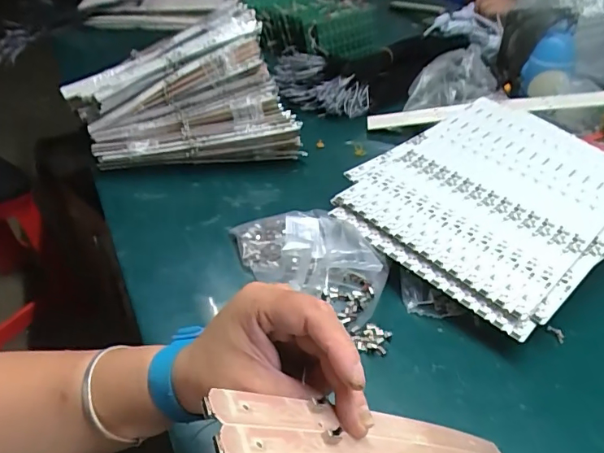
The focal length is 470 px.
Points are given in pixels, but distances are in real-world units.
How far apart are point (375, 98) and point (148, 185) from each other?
49.7 cm

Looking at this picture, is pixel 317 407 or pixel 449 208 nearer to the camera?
pixel 317 407

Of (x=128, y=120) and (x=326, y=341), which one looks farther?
(x=128, y=120)

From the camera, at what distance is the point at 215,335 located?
0.854 feet

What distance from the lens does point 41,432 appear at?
31.6cm

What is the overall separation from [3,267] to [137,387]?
1.538m

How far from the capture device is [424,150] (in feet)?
2.159

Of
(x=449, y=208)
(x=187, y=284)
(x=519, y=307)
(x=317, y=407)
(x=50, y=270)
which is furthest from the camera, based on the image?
(x=50, y=270)

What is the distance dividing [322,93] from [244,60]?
18.8 cm

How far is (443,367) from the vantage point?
440 millimetres

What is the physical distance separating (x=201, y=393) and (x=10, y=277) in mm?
1592

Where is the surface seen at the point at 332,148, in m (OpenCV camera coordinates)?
(0.054, -0.136, 0.822)

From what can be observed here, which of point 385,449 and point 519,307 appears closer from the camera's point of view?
point 385,449

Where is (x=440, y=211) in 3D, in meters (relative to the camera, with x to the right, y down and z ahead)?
(0.164, -0.018, 0.561)

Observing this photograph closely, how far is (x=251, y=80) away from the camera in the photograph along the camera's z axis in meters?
0.780

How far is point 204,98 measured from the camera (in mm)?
771

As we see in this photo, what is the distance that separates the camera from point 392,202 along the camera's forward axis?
0.569m

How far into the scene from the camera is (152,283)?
515mm

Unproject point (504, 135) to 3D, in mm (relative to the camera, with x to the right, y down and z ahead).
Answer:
(291, -131, 680)

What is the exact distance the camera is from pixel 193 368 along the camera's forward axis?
10.39 inches

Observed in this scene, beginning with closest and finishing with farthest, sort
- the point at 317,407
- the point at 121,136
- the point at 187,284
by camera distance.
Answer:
the point at 317,407
the point at 187,284
the point at 121,136

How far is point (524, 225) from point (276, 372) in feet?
1.340

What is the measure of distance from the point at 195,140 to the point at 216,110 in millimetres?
94
